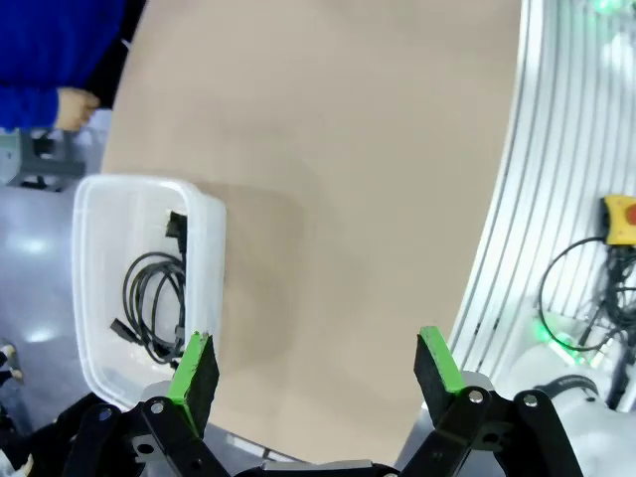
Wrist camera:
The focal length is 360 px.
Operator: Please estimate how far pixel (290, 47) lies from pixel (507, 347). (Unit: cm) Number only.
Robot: 59.5
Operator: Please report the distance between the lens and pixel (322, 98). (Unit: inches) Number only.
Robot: 17.3
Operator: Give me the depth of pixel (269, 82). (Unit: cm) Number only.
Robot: 45.2
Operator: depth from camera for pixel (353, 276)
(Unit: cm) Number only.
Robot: 45.6
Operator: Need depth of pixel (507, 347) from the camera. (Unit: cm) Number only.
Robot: 55.7
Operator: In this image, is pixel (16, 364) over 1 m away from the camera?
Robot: Yes
